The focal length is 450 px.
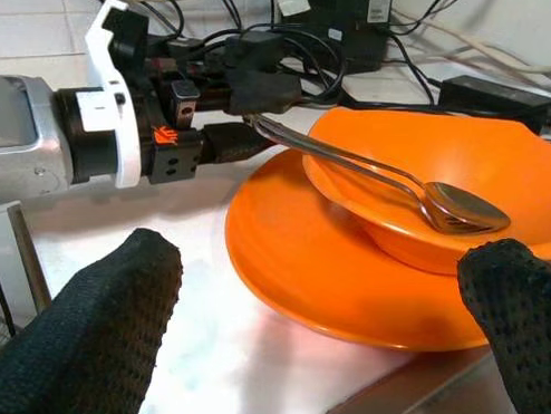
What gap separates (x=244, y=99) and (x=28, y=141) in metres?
0.114

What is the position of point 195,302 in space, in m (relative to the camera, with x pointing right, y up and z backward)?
(-0.044, -0.054, -0.251)

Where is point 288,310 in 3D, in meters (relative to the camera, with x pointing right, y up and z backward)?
(0.007, -0.053, -0.226)

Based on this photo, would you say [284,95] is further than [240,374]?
Yes

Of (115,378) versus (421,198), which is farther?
(421,198)

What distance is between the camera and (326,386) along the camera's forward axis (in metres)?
0.207

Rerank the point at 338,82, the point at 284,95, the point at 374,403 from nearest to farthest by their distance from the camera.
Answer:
the point at 374,403, the point at 284,95, the point at 338,82

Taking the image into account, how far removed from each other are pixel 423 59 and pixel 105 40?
19.61 inches

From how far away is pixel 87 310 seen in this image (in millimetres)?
68

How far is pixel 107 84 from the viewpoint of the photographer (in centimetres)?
24.3

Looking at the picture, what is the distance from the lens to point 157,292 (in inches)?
3.46

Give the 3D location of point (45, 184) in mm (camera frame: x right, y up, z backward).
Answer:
(-119, 11, -237)

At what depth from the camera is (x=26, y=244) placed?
30.1 cm

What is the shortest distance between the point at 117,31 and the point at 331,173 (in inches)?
6.09

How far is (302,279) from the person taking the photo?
0.837ft

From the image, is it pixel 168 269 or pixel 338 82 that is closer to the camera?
pixel 168 269

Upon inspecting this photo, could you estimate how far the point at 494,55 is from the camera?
1.788 ft

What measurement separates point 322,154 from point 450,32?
0.424 meters

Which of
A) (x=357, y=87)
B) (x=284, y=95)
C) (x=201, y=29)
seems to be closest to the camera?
(x=284, y=95)

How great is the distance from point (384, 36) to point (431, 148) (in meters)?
0.383

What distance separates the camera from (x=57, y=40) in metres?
0.656

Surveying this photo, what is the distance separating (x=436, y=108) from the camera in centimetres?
51.7

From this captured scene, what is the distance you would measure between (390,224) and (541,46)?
1.454 ft
